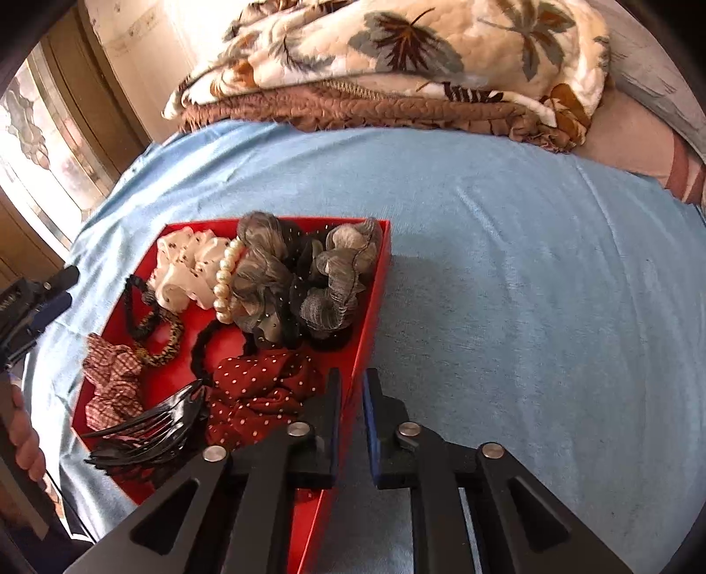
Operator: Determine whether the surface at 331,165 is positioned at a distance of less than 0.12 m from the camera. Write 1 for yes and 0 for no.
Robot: 0
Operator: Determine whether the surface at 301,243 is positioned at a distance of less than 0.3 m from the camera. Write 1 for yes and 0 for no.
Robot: 1
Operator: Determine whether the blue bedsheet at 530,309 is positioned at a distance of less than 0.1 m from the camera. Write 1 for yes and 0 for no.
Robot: 0
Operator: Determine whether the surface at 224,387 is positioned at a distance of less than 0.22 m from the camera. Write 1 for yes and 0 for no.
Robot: 1
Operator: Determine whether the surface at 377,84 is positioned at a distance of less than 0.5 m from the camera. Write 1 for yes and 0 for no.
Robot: 1
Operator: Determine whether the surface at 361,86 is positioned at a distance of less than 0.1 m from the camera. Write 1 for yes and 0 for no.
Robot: 0
